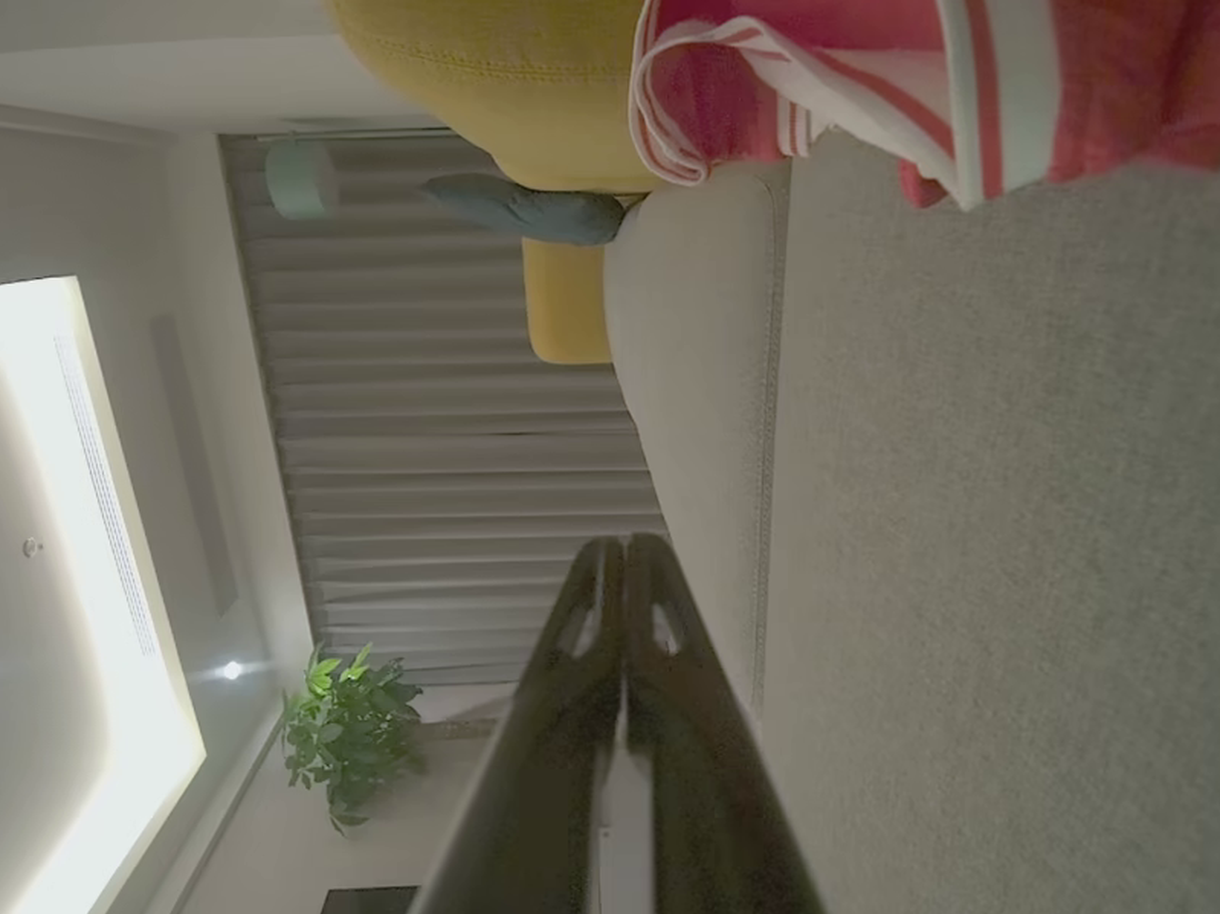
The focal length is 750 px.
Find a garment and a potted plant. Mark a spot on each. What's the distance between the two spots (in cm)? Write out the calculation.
Garment: pixel (1034, 37), depth ~ 12.4 cm
Potted plant: pixel (348, 719), depth ~ 356.6 cm
Difference in the image plane ~ 175.7 cm
Depth difference = 356.6 - 12.4 = 344.2 cm
Total distance = sqrt(difference in the image plane**2 + depth difference**2) = sqrt(175.7**2 + 344.2**2) = 386.5 cm
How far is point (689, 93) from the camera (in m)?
0.224
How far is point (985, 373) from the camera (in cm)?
19.9
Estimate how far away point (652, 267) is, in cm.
124.1
